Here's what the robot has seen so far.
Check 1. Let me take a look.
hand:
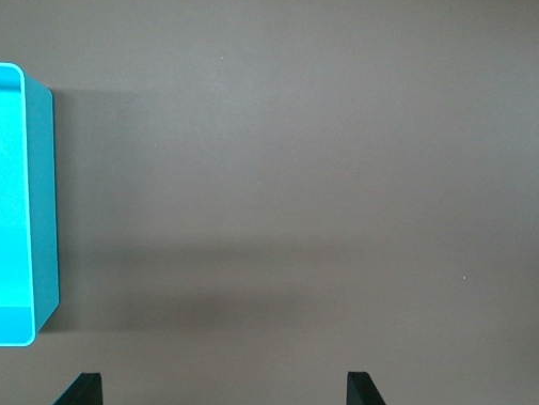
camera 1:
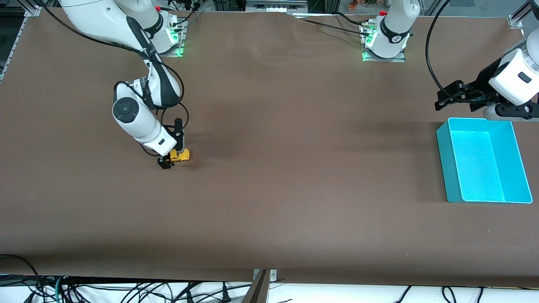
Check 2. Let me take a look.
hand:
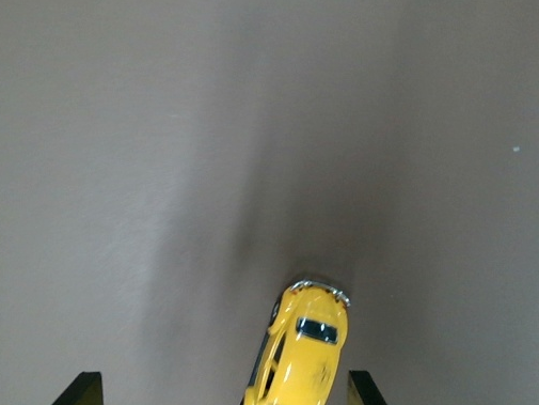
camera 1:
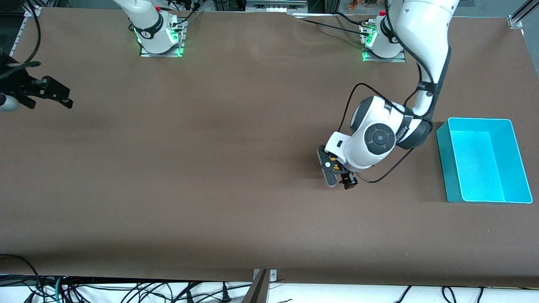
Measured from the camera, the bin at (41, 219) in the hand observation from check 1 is 49.4 centimeters away.
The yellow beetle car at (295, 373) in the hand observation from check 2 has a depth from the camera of 22.0 centimeters.
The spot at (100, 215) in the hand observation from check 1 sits 55.2 centimeters from the camera.
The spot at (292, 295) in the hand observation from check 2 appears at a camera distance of 24.4 centimeters.
